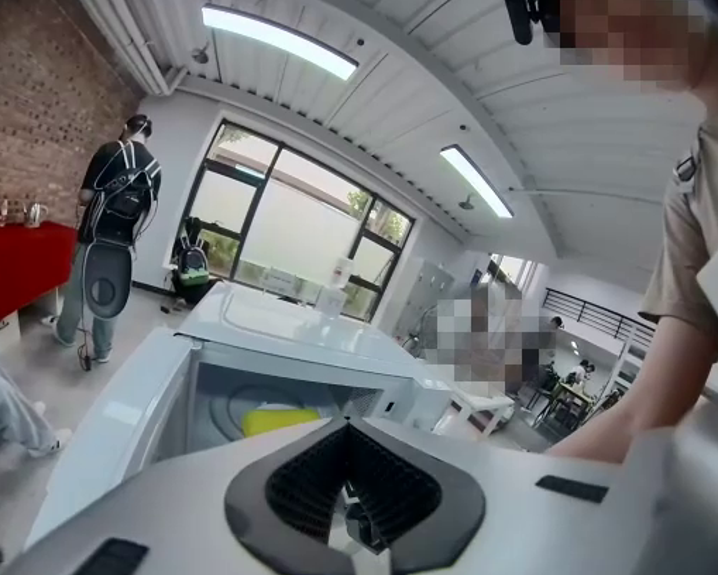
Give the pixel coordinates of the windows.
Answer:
(224, 201)

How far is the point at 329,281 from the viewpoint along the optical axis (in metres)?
3.010

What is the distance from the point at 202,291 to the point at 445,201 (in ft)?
12.479

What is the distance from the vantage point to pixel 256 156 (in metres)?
2.667

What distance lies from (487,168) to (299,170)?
2509 mm

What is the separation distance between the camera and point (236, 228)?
9.022ft

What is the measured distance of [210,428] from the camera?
0.262 m

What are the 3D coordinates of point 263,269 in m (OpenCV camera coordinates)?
(-1.441, -0.298, 3.052)

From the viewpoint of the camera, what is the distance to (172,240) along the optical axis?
86.37 inches

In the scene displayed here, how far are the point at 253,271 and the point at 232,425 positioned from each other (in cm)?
304.4

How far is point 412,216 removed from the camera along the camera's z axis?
3927 mm

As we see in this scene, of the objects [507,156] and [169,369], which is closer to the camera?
[169,369]

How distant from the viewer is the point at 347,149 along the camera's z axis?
284.3cm

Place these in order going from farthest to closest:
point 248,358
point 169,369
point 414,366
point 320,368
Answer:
point 414,366, point 320,368, point 248,358, point 169,369

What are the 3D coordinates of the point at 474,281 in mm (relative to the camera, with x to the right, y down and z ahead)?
(2610, -166, 4565)

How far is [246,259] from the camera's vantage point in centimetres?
290.5

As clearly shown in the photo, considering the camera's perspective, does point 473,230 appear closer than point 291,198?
No

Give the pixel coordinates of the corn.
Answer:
[274,421]

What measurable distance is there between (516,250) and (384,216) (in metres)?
2.376
